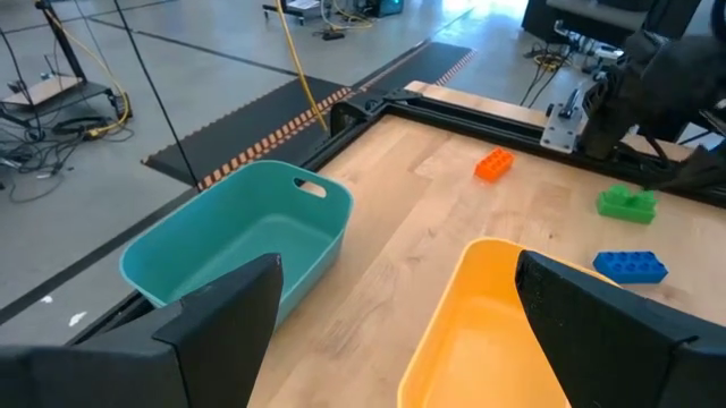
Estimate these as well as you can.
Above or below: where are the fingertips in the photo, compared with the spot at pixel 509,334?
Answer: above
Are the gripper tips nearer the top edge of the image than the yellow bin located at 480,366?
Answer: yes
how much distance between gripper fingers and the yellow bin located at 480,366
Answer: roughly 27.2 cm
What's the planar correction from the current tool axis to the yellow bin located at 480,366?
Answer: 9.3 cm right, 19.4 cm down
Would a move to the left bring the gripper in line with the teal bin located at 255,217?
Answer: yes
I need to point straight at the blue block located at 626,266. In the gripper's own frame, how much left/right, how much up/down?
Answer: 28.0 cm right, 14.5 cm down
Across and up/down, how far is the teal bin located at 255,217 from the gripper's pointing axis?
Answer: 14.8 cm left, 11.1 cm down
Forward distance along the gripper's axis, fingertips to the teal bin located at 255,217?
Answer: roughly 32.7 cm
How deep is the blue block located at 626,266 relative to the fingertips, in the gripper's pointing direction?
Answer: roughly 26.4 cm
